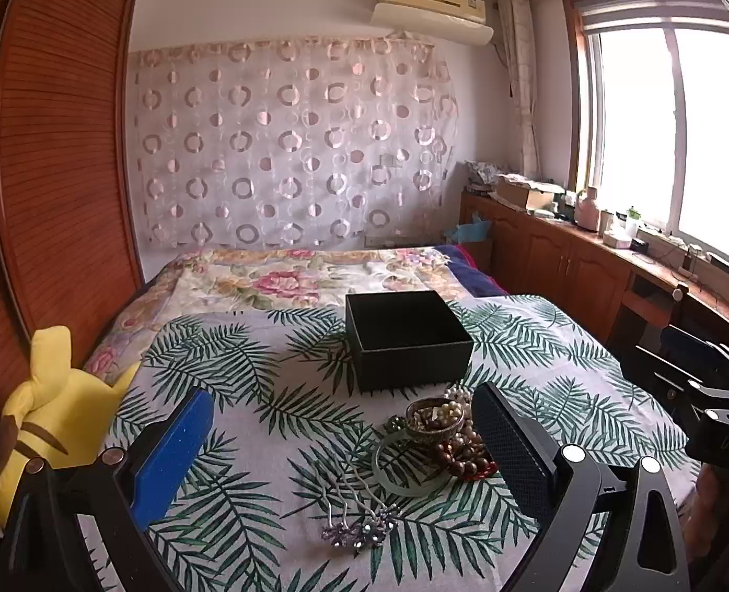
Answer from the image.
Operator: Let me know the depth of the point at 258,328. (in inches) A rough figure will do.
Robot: ~17 in
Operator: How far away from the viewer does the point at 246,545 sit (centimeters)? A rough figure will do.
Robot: ~17 cm
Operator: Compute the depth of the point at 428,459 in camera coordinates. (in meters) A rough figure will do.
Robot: ~0.26 m
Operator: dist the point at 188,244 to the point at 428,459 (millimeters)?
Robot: ~2235 mm
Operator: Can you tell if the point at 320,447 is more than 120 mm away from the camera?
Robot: Yes
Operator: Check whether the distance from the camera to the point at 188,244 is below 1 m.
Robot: No
